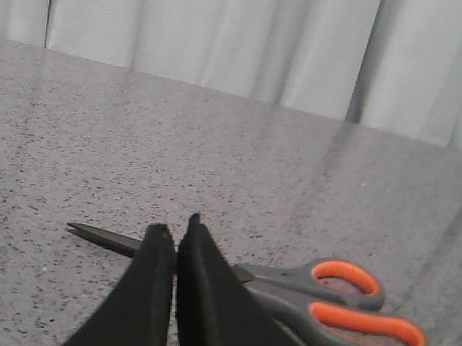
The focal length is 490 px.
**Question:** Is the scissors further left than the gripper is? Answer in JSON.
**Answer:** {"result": false}

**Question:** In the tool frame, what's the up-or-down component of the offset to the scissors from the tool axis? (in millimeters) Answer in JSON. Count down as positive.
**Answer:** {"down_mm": 117}

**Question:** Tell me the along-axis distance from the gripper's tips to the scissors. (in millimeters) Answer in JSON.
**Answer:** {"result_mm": 108}

